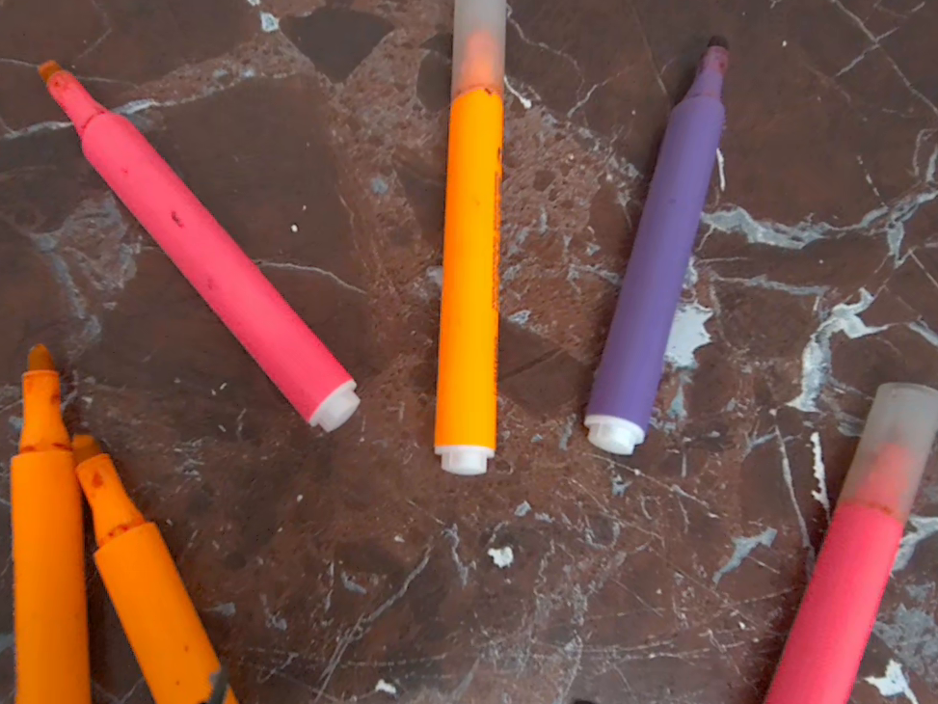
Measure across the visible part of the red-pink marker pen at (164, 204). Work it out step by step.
True span ≈ 12.2 cm
Edge pixels: (46, 64), (346, 420)
Span in pixels = √((346 − 46)² + (420 − 64)²) = 466 px
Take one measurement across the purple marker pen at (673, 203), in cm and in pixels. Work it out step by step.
True span ≈ 12.0 cm
Edge pixels: (608, 452), (716, 39)
Span in pixels = √((716 − 608)² + (452 − 39)²) = 427 px
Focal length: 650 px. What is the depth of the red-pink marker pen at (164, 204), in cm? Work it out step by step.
Distance from the camera = focal length × true span / span in pixels = 650 × 12.2 / 466 = 17.0 cm
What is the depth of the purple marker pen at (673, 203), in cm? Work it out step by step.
Distance from the camera = focal length × true span / span in pixels = 650 × 12.0 / 427 = 18.3 cm
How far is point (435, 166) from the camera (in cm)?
19.0
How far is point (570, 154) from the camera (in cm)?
19.3
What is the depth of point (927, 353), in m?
0.190
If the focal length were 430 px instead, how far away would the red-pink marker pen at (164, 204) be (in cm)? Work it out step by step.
Distance from the camera = focal length × true span / span in pixels = 430 × 12.2 / 466 = 11.3 cm
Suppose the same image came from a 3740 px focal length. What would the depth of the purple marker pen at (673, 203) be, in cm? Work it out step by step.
Distance from the camera = focal length × true span / span in pixels = 3740 × 12.0 / 427 = 105.1 cm
